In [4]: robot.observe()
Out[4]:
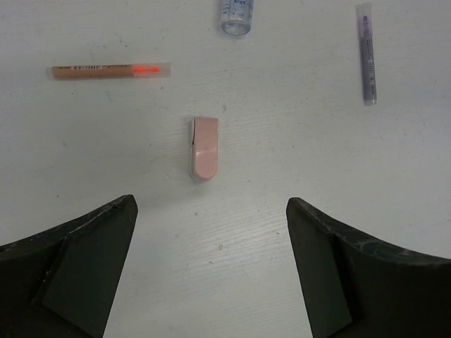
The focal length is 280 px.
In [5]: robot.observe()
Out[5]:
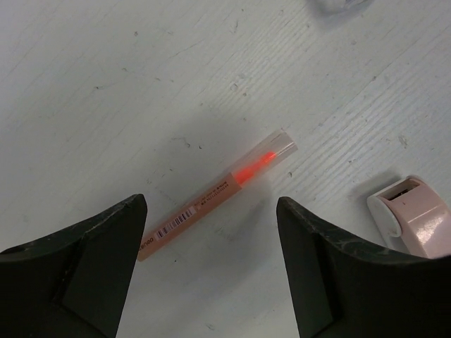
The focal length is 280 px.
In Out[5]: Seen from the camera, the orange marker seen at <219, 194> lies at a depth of 6.2 inches.
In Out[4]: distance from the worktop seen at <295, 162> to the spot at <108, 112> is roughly 8.3 inches
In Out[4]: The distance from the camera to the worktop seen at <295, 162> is 12.5 inches.
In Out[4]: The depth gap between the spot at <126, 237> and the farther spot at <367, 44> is 7.4 inches.
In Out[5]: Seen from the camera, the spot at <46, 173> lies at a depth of 6.4 inches.
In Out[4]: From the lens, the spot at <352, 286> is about 3.0 inches away.
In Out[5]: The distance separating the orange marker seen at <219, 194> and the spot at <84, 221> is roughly 3.0 inches.
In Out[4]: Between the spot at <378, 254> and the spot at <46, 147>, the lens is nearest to the spot at <378, 254>.
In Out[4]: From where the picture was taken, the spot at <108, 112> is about 11.1 inches away.
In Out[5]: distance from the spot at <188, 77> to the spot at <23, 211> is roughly 5.1 inches
